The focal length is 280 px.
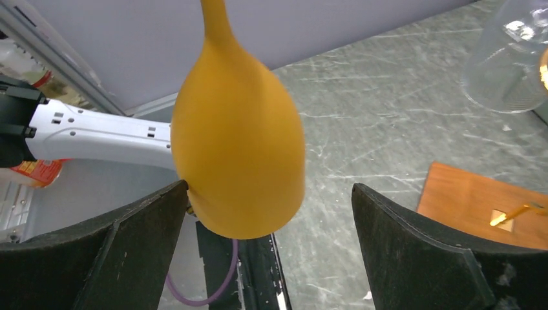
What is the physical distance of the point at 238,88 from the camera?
119 millimetres

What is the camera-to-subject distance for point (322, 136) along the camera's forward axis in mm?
543

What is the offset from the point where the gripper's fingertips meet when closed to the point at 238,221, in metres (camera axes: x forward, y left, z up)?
(0.004, 0.017, -0.018)

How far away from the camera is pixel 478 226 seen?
0.392 m

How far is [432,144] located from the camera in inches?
19.25

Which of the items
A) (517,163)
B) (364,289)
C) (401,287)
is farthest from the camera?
(517,163)

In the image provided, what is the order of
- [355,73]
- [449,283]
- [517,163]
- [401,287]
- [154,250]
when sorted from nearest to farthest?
[449,283], [401,287], [154,250], [517,163], [355,73]

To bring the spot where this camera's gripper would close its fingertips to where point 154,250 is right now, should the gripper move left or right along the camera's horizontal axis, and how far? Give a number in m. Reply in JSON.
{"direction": "left", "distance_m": 0.044}

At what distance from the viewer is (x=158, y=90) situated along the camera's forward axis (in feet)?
2.212

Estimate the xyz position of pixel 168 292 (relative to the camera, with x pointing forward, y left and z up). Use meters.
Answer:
(0.449, 0.179, -0.225)

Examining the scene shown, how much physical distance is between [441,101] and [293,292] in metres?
0.436

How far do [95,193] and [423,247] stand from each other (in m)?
0.670

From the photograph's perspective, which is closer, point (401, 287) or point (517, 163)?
point (401, 287)

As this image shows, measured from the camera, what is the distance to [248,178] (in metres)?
0.134

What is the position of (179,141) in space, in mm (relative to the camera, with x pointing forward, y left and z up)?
(136, 48, 6)

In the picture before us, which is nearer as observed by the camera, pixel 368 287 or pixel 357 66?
pixel 368 287

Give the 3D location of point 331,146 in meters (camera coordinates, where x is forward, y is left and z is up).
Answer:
(0.528, -0.098, 0.014)

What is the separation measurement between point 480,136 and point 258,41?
47.5 cm

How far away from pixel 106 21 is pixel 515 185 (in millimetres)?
755

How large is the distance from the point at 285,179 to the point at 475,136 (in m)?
0.476

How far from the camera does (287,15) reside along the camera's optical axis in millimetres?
593

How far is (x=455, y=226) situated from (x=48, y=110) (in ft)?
1.822

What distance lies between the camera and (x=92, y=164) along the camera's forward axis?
2.074ft

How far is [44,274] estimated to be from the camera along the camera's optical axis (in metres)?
0.061

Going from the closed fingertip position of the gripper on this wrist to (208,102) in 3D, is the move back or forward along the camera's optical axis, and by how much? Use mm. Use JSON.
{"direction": "back", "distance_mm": 30}

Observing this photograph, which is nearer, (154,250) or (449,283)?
(449,283)

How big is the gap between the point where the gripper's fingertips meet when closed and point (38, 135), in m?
0.318
